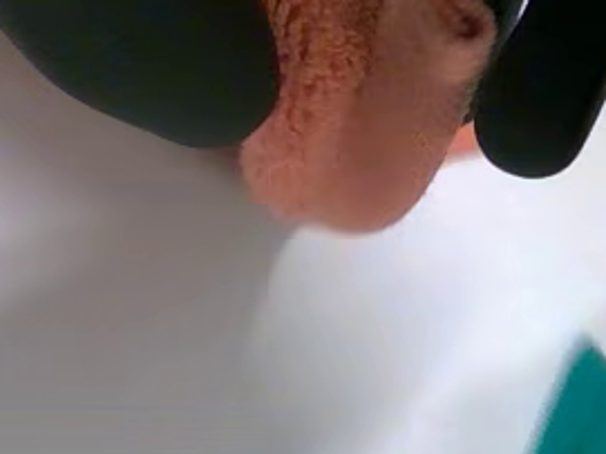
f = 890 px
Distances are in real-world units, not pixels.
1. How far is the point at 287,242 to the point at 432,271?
Between the point at 287,242 and the point at 432,271, the distance is 7.0 centimeters.
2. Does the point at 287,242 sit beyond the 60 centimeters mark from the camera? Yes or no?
no
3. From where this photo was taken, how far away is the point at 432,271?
The point at 432,271 has a depth from the camera of 33.0 centimeters.
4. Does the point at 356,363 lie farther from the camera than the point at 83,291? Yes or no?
yes
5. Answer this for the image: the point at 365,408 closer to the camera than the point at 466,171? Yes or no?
yes
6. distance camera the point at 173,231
In camera coordinates, the point at 173,231 has a depth of 25.9 centimeters.
